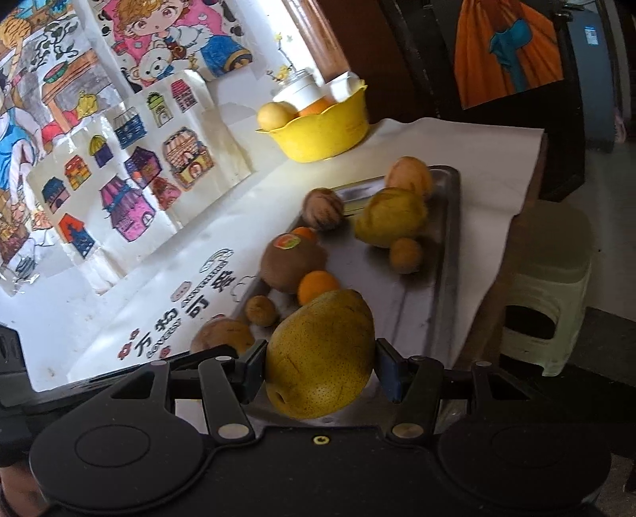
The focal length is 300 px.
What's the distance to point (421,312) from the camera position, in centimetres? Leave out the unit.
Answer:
20.1
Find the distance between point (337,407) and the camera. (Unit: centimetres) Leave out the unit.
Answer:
11.3
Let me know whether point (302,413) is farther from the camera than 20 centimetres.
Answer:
No.
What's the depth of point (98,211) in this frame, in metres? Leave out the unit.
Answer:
0.379
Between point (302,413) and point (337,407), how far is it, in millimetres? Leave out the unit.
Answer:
14
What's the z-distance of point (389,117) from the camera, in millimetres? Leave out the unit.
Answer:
587
